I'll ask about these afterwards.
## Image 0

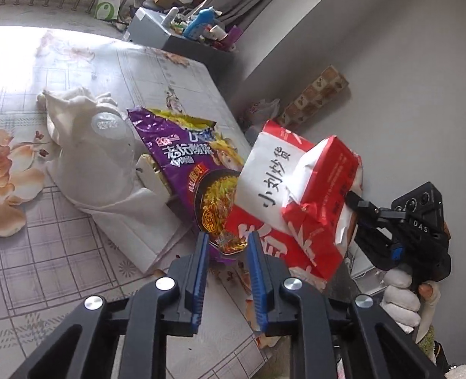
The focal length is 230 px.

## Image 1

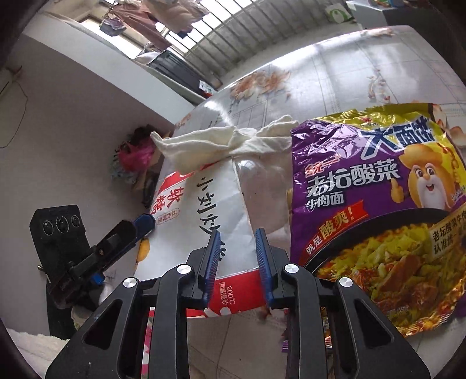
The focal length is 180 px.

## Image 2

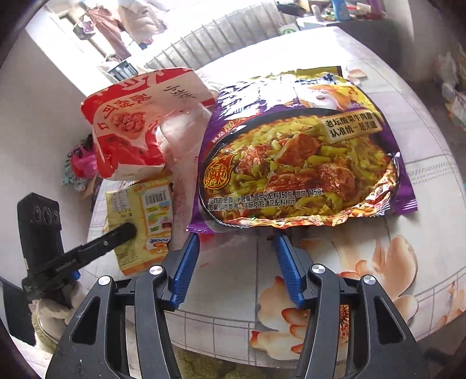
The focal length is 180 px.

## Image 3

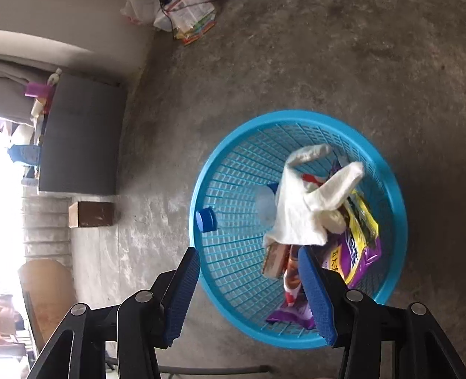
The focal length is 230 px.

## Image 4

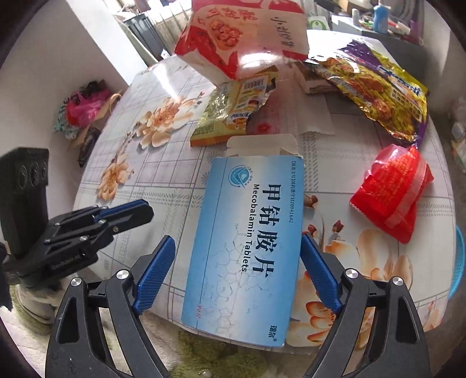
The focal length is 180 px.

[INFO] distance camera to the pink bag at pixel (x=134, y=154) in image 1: 1043 millimetres
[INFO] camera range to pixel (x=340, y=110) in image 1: 169 millimetres
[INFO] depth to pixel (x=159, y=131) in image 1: 1170 millimetres
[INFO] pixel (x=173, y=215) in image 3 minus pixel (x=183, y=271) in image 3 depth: 586 millimetres
